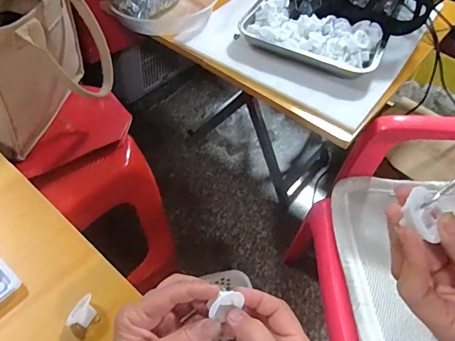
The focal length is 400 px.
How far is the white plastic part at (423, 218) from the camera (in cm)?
24.2
